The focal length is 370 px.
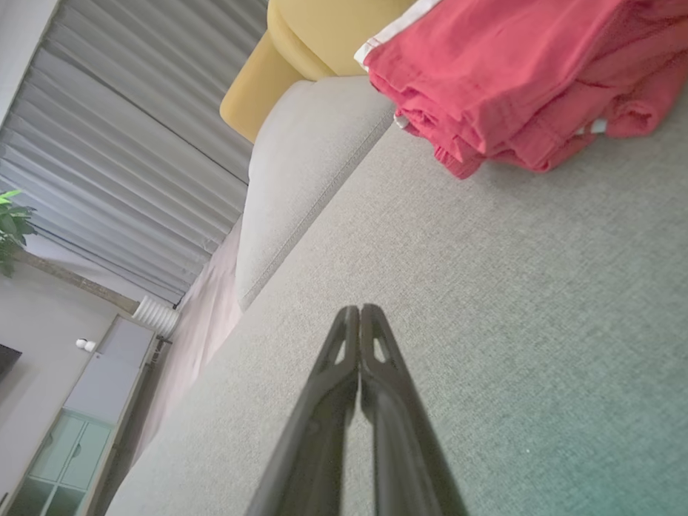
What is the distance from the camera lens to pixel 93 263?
3766 mm

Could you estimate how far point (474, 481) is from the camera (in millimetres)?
135

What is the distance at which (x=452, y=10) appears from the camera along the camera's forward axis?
218 mm

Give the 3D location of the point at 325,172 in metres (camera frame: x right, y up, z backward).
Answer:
(-0.033, 0.153, -0.675)

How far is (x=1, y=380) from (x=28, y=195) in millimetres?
1887

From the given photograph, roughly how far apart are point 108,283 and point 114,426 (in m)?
1.793

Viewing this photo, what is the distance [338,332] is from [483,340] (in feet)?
0.325

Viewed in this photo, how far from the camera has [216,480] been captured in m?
0.276

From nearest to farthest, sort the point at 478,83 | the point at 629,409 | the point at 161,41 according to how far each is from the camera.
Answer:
the point at 629,409, the point at 478,83, the point at 161,41

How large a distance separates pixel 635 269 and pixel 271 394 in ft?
0.799

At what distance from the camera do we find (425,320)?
195 millimetres

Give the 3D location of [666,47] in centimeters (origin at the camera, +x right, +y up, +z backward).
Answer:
(12.4, 8.1, -13.7)

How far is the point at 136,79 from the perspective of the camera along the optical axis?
329.7cm

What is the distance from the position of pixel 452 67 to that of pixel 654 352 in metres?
0.162

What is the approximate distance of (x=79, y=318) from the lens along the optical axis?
311.3 centimetres

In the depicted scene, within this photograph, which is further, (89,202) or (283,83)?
(89,202)

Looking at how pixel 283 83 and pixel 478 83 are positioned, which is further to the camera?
pixel 283 83

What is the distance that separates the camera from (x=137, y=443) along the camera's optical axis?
2342 mm

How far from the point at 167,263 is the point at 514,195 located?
14.228 feet

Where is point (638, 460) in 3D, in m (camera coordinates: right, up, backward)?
(0.093, -0.063, -0.104)

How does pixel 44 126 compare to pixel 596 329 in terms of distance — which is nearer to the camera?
pixel 596 329

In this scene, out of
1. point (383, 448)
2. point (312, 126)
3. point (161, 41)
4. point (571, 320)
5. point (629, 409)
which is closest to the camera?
point (383, 448)

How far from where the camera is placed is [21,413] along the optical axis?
2246 millimetres
